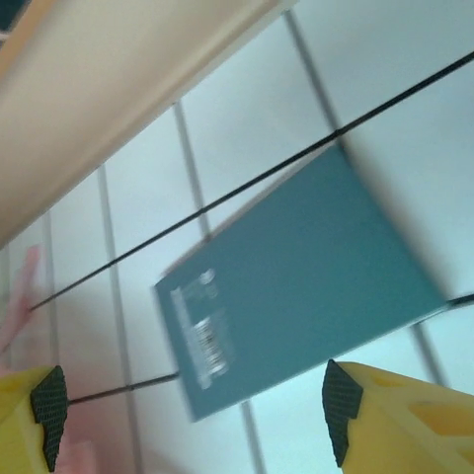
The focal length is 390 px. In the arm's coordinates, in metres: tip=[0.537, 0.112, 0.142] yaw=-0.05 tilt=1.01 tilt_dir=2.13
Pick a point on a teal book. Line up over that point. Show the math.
Teal book: at (304, 286)
Spot straight below the gripper: (374, 370)
Gap right in the picture ≈ -0.023 m
Gap up in the picture ≈ 0.041 m
Picture right, in the arm's axes = (cos(yaw), sin(yaw)) = (cos(-0.05), sin(-0.05)) = (0.999, -0.050)
Picture up, in the arm's axes = (-sin(yaw), cos(yaw)) = (0.050, 0.999)
Move = gap right × picture right + gap up × picture up = -0.023 × (0.999, -0.050) + 0.041 × (0.050, 0.999) = (-0.021, 0.042) m
New position = tip + move = (0.537, 0.112) + (-0.021, 0.042) = (0.516, 0.154) m
Distance to move = √((-0.021)² + 0.042²) = 0.047 m
Lined up before moving (within 0.02 m)? 0.047 ≥ 0.02, so no
